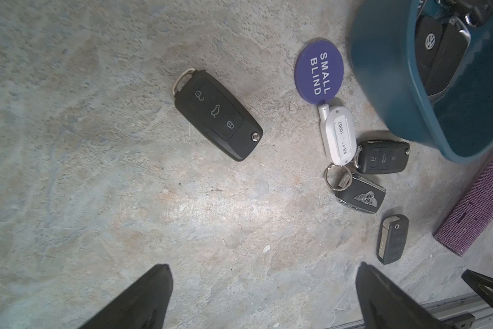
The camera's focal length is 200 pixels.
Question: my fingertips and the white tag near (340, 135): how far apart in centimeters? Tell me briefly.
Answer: About 13.0 cm straight-line.

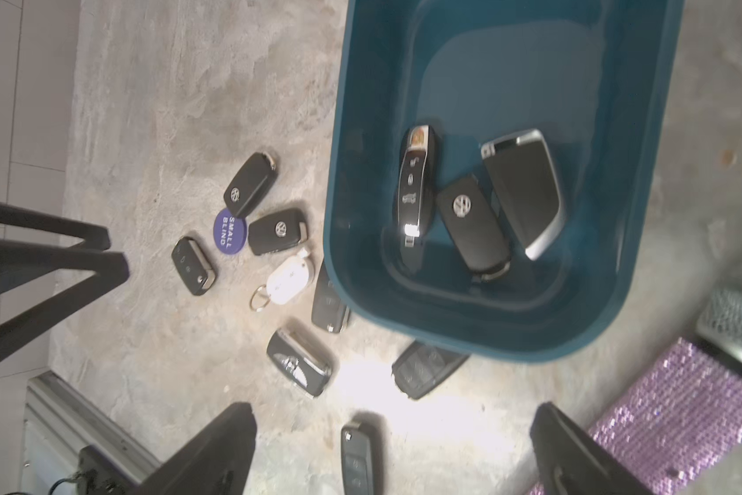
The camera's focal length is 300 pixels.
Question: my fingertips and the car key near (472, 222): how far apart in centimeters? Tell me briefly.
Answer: About 14.2 cm straight-line.

